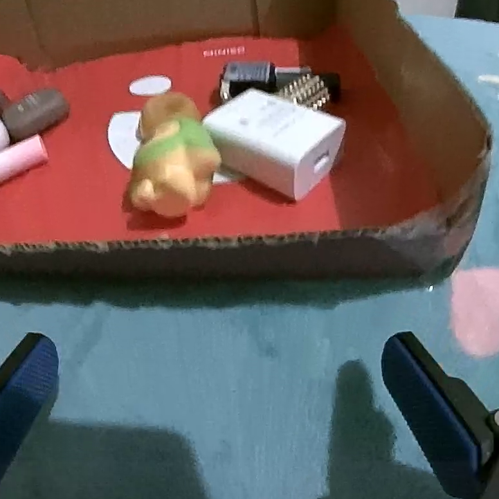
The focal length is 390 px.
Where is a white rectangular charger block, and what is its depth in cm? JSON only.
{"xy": [279, 144], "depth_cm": 16.8}
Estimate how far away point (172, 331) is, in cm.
14.4
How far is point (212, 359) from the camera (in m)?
0.134
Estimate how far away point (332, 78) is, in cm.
22.5
